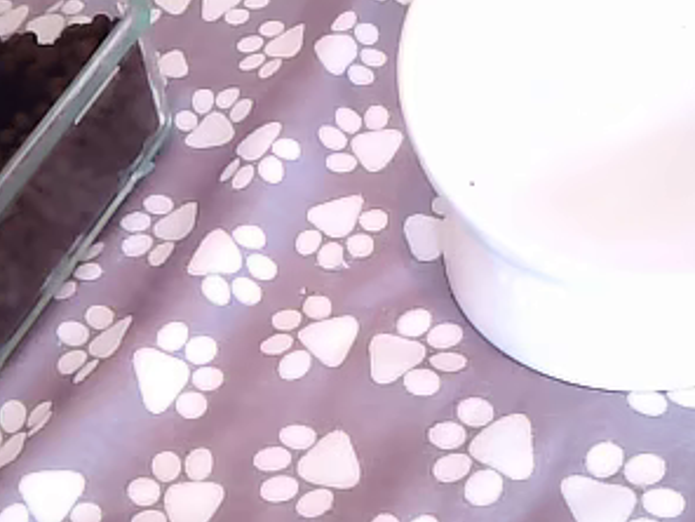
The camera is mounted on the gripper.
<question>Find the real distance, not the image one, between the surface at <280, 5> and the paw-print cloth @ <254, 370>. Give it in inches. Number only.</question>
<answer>7.3</answer>
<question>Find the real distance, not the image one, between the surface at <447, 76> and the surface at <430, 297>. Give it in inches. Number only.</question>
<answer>3.1</answer>
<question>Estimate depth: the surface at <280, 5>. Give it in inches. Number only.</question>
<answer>18.4</answer>
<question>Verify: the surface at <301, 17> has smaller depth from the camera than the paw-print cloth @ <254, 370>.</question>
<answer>No</answer>
